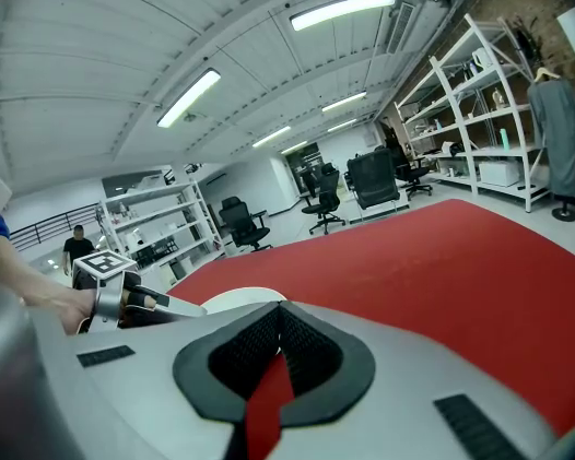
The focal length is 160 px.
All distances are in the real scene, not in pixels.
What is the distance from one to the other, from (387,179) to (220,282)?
69.20 inches

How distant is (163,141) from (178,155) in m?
0.761

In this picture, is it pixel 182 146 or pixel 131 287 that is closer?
pixel 131 287

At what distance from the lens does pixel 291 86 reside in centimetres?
232.5

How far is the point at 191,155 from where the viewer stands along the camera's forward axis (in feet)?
11.104

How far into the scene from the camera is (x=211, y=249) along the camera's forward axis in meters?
3.474

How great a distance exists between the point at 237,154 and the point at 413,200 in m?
4.285

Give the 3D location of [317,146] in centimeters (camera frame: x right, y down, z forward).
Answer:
(84.7, -229.5, 423.5)

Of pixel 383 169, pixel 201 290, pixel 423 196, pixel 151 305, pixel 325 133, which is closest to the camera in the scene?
pixel 151 305

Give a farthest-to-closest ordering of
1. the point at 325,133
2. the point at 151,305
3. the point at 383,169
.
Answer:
the point at 325,133
the point at 383,169
the point at 151,305

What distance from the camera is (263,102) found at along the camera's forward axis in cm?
253.5

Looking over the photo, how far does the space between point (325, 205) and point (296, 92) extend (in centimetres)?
238.6

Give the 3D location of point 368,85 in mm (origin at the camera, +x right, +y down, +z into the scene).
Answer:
(2025, -3482, 2996)

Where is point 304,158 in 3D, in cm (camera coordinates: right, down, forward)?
(48.0, -196.7, 433.6)

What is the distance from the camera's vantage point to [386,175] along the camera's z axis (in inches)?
58.66

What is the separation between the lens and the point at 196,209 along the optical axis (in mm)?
3224

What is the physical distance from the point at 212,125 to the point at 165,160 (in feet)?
4.299

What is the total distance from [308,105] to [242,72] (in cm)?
219.9

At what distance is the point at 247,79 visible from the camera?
6.195 feet

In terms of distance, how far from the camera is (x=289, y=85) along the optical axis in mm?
2320

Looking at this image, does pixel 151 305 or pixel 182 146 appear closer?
pixel 151 305

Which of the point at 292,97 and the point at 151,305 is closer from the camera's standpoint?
the point at 151,305

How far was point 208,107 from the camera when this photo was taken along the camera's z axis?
2152 millimetres
